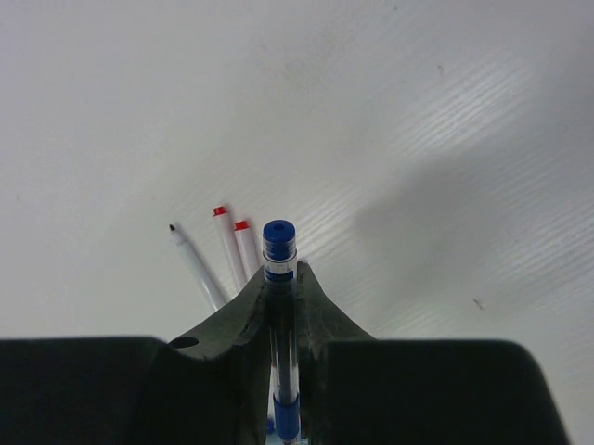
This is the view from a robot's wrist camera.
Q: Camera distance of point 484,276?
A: roughly 7.8 inches
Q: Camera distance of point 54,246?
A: roughly 11.9 inches
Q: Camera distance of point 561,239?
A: roughly 7.2 inches
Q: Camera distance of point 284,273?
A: roughly 4.6 inches
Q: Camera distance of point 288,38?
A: roughly 8.5 inches
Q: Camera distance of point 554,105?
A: roughly 7.0 inches
